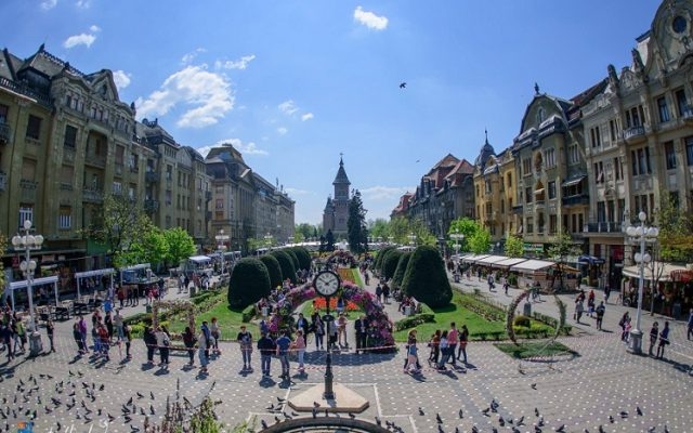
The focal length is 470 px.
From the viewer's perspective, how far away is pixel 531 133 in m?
53.6

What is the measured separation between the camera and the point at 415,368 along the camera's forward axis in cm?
1741

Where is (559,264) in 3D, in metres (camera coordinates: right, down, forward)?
(18.20, 4.12, 40.25)

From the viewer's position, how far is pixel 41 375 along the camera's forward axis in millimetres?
16406

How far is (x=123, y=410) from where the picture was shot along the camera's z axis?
12.9 metres

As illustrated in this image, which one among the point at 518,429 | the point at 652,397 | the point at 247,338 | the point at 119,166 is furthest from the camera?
the point at 119,166

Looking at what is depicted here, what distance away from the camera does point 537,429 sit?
456 inches

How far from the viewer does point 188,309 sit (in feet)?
81.3

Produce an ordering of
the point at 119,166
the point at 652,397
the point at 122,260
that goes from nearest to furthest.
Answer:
1. the point at 652,397
2. the point at 122,260
3. the point at 119,166

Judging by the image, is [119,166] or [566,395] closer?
[566,395]

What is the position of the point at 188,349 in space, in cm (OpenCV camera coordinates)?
(-623, 525, 1861)

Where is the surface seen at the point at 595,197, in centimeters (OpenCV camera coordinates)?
(2269, -173, 4297)

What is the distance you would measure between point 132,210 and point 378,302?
1178 inches

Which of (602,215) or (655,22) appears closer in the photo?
(655,22)

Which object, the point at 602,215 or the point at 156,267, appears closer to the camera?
the point at 602,215

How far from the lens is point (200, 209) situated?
74938mm

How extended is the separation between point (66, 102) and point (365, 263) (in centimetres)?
3494

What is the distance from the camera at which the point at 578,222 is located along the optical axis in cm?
4606

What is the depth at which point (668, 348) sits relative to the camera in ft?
66.9

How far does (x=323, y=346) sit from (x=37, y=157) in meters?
30.4

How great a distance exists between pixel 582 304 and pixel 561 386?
12400mm

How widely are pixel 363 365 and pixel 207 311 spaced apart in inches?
624

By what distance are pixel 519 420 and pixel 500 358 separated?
714 cm
